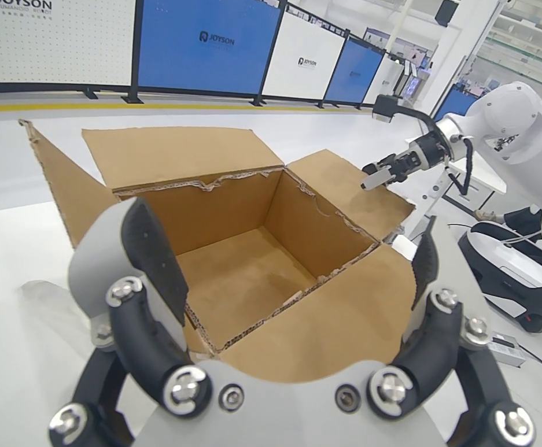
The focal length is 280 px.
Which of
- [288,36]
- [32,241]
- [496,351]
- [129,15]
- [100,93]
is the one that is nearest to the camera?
[32,241]

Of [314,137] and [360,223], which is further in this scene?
[314,137]

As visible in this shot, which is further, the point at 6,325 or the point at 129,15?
the point at 129,15

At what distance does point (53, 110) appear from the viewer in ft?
6.190

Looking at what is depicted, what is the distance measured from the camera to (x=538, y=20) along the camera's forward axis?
546.9cm

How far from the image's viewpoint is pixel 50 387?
31.5 cm

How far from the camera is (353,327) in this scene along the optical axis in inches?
11.35

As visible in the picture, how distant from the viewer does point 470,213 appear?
2.659 m

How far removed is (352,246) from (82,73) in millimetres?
2492

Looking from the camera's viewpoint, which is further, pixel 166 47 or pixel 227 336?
pixel 166 47

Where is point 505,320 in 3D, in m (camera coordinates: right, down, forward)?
(1.386, 0.587, 1.532)

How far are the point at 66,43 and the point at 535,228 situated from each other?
3.433 meters

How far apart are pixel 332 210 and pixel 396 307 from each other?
8.16 inches

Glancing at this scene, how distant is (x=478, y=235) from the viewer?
168.1 cm

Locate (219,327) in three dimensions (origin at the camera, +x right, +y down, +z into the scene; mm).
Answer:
(-75, 153, 422)

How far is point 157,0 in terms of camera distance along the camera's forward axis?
2010 millimetres

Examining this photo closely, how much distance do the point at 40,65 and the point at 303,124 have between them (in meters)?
2.520

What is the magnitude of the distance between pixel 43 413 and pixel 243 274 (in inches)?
12.01

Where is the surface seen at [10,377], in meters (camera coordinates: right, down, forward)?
(-0.285, 0.169, 0.310)

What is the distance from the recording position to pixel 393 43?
646.7 centimetres

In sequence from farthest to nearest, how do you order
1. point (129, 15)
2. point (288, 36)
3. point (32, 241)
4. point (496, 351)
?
point (288, 36)
point (129, 15)
point (496, 351)
point (32, 241)

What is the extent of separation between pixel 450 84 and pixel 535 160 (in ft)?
22.610

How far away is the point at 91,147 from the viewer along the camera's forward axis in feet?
1.197
